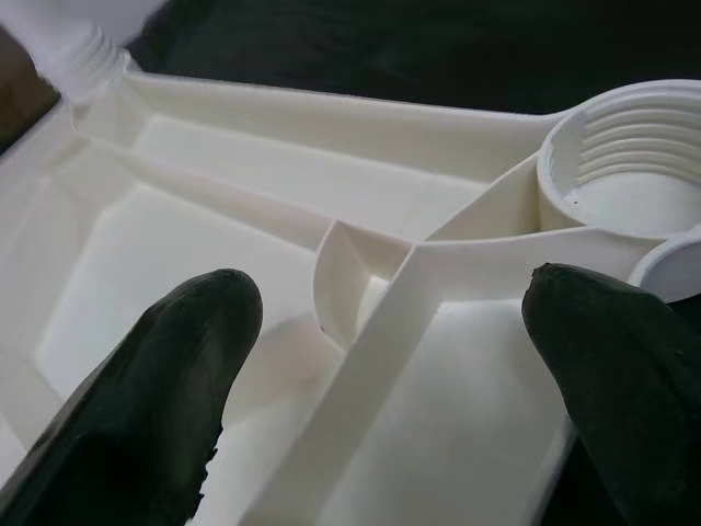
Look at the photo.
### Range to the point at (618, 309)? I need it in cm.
7.0cm

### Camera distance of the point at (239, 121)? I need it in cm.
26.4cm

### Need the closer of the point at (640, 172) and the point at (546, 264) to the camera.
The point at (546, 264)

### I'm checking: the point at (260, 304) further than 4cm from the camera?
Yes

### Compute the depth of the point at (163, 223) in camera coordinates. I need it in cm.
25.4cm

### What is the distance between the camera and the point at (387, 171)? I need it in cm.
20.9cm

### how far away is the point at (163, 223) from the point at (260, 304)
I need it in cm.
17.8cm

